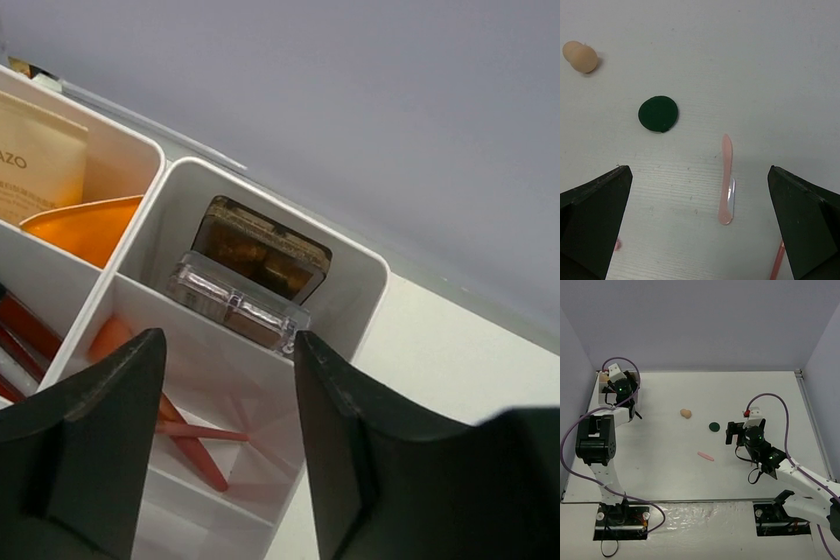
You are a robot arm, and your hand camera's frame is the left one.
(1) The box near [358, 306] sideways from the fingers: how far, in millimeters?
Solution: Maybe 50 mm to the right.
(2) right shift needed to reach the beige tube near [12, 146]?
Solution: No.
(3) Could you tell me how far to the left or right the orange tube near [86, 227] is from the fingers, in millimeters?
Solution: Maybe 56 mm to the left.
